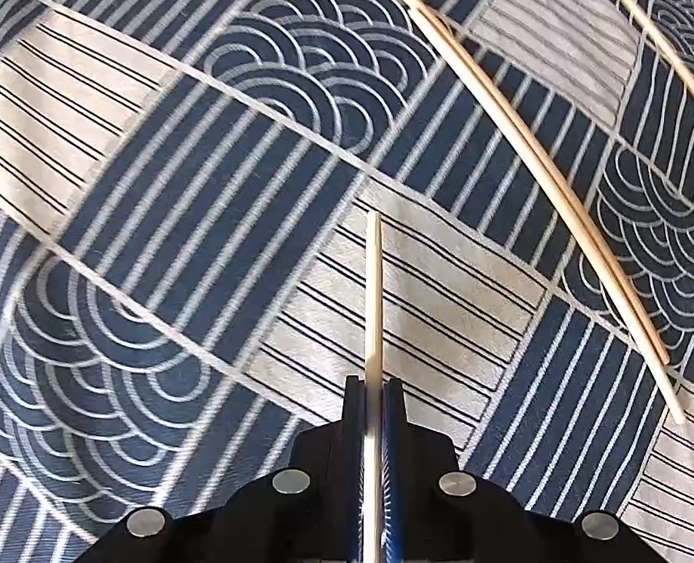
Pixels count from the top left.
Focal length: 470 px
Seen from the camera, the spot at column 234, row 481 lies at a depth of 0.12 m.
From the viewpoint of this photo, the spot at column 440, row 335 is 0.14 m away.
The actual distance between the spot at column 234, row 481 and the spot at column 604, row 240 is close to 0.15 m.
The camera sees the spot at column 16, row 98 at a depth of 0.13 m.
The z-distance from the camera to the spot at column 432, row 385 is 0.14 m.
